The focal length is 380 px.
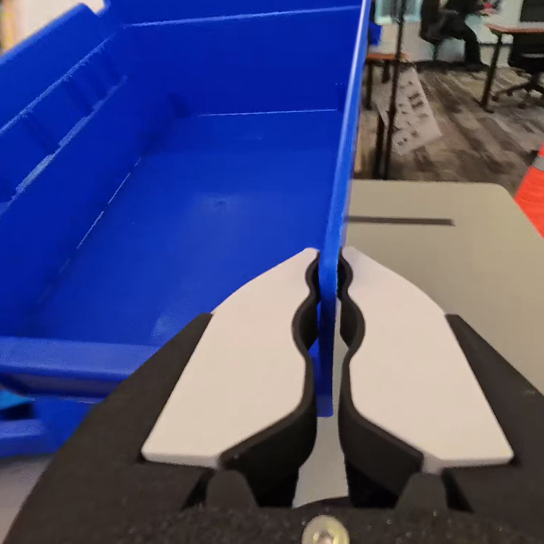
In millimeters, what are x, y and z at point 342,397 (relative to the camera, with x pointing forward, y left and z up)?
(72, -15, -24)

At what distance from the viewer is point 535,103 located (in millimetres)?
3871

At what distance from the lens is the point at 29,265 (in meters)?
0.253

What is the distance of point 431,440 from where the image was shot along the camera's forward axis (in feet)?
0.201

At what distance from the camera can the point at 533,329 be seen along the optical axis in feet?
1.287

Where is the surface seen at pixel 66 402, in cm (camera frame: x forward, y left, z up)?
(32.6, 15.5, -10.4)

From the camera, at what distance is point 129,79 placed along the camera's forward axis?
33.7 cm

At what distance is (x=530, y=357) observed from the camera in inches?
14.29

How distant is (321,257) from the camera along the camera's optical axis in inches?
4.55

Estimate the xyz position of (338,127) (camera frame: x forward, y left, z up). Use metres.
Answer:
(0.315, -0.060, 0.122)

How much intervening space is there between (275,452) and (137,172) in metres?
0.304

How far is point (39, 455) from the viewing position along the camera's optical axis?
1.142 feet

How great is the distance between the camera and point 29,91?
0.264 meters
